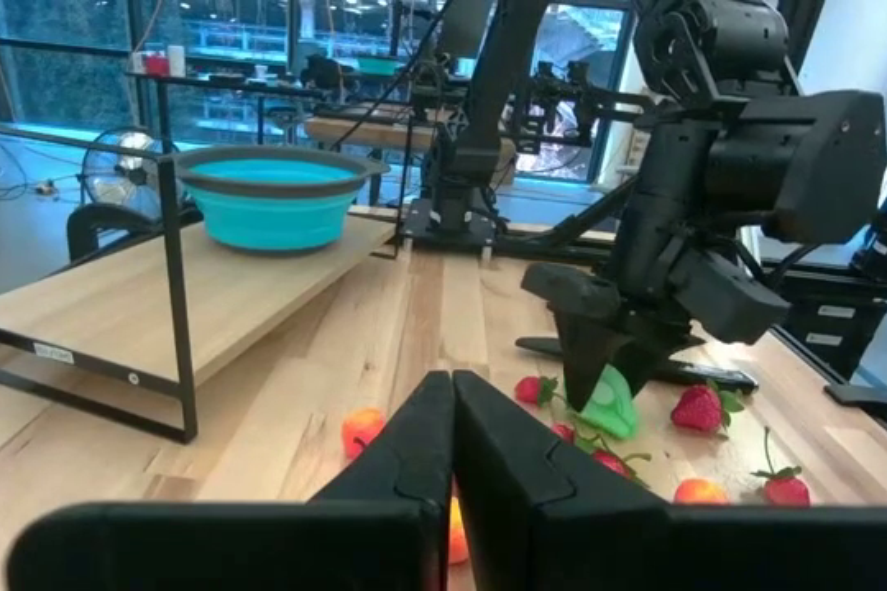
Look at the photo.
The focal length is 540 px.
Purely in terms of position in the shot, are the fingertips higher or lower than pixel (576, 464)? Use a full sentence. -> In the shot, the fingertips appear higher than pixel (576, 464).
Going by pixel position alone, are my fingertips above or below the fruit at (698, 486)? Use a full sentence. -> The fingertips appear above the fruit at (698, 486) in the camera image.
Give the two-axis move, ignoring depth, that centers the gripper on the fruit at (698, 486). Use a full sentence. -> You point straight at the fruit at (698, 486) after moving 159 millimeters right and 153 millimeters down.
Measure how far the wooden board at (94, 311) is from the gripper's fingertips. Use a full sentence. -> Right now, the wooden board at (94, 311) is 387 millimeters from the gripper tips.
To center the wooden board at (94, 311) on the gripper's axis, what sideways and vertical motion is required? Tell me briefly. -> Move 251 millimeters left and 89 millimeters down.
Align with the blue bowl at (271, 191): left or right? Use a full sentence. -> Relative to the end effector, the blue bowl falls on the left.
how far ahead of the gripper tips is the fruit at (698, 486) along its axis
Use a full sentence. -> The approach-axis offset between the TCP and the fruit at (698, 486) is 159 millimeters.
